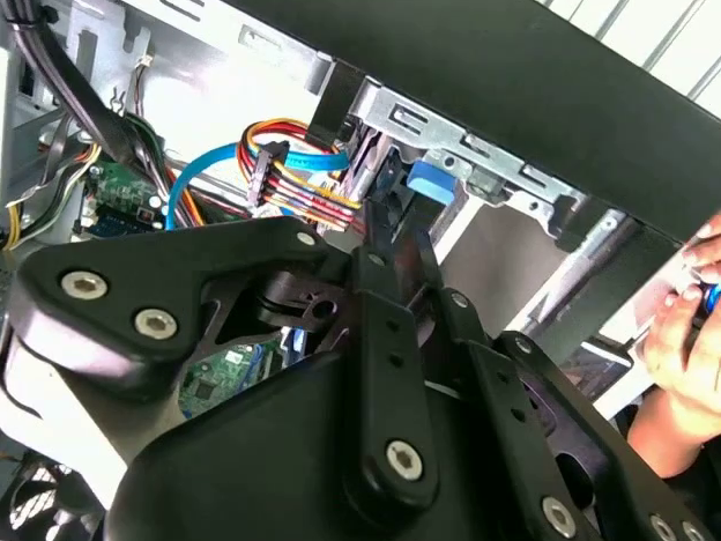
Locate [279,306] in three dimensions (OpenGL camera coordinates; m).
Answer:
(-0.019, -0.009, -0.107)

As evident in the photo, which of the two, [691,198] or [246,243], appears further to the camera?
[691,198]

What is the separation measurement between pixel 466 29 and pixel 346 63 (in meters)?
0.033

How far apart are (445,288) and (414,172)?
0.047 m

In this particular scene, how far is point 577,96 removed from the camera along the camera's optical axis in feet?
0.421

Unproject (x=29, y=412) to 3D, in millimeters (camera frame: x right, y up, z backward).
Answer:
(-55, -24, -75)

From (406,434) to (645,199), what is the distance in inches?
4.83

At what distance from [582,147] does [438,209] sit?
2.06 inches

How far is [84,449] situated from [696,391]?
42.5 centimetres

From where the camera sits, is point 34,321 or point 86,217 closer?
point 34,321

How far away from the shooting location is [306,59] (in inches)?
4.97

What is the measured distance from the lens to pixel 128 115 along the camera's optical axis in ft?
0.810

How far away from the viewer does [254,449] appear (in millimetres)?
64

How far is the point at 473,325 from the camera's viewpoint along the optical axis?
0.385 feet

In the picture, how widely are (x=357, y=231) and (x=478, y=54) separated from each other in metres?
0.068

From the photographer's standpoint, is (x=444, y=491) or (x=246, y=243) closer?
(x=444, y=491)

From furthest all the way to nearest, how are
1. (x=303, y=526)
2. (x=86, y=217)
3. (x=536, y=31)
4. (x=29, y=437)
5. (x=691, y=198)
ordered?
1. (x=86, y=217)
2. (x=691, y=198)
3. (x=536, y=31)
4. (x=29, y=437)
5. (x=303, y=526)

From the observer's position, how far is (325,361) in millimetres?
86

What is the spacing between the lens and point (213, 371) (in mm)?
408

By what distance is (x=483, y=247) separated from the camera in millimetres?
278

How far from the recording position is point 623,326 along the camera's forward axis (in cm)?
40.0

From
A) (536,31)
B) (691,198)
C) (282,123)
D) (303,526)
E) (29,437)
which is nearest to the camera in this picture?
(303,526)

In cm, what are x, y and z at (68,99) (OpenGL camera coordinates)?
(-11.3, 6.6, -17.4)
